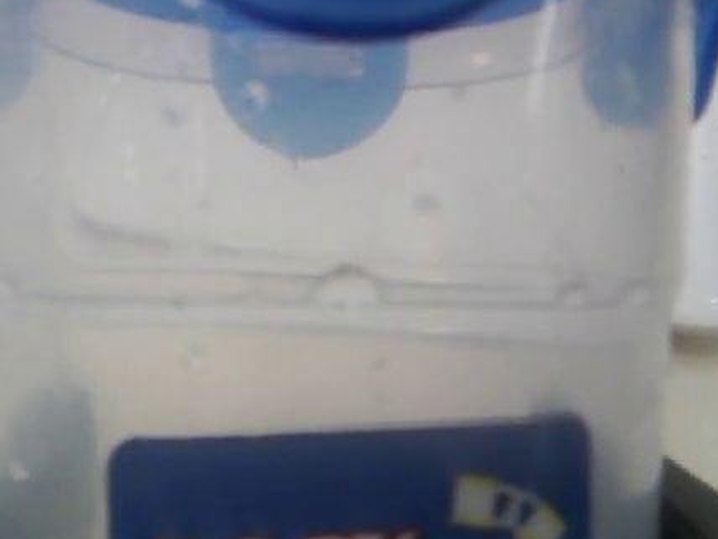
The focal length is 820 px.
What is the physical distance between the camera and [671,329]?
234 millimetres

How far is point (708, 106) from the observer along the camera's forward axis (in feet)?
1.026

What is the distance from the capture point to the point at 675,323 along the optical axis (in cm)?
23.4

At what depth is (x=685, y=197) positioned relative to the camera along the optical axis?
0.269 meters

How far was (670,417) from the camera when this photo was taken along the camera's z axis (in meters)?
0.215
